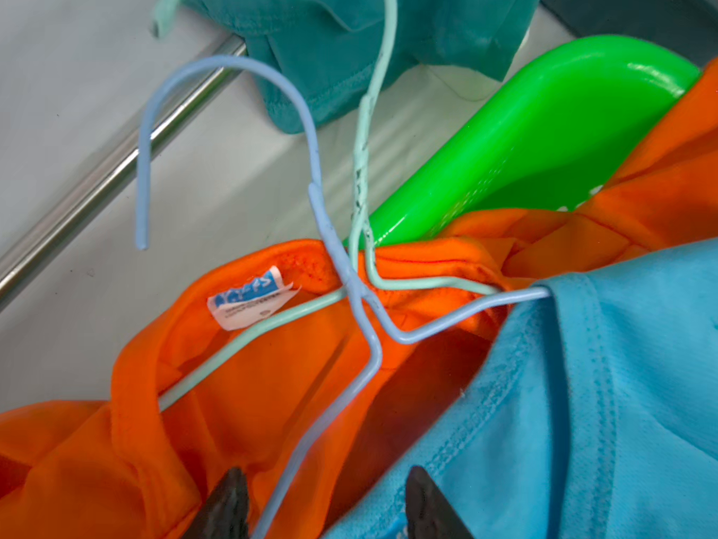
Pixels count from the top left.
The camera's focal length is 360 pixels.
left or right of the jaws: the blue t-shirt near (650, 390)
Right.
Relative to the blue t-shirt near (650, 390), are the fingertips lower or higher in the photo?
Lower.
